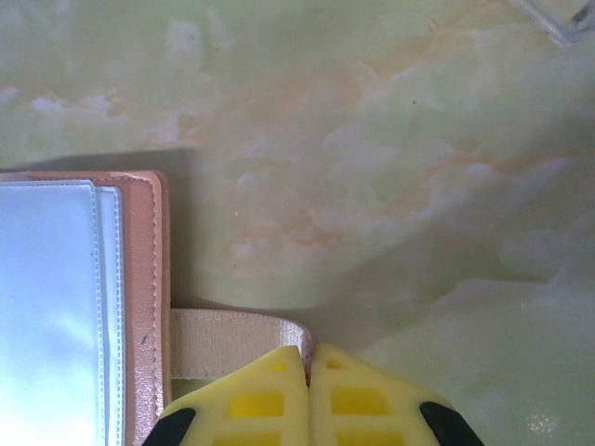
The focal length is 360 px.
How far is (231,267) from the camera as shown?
0.358ft

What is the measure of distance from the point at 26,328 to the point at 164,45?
0.339 feet

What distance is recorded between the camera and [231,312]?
0.358 feet

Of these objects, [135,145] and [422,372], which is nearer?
[422,372]

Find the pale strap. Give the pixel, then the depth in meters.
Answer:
(232,339), 0.109 meters

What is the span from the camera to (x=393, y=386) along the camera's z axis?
2.75 inches

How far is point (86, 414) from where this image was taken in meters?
0.116

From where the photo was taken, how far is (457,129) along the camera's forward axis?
88mm

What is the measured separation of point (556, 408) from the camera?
0.085 metres

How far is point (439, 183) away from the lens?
0.296 ft

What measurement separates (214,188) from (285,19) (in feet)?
0.171

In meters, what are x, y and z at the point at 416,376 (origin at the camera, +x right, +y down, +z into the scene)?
(0.031, 0.040, 0.094)

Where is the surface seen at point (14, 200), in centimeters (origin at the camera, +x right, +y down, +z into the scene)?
(-9.2, -0.8, 11.6)

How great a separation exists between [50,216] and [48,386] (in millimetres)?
57

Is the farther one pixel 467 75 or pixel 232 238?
pixel 232 238

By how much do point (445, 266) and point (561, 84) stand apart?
4.9 cm

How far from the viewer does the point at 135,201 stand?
4.23 inches

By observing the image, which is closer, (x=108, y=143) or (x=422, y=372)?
(x=422, y=372)
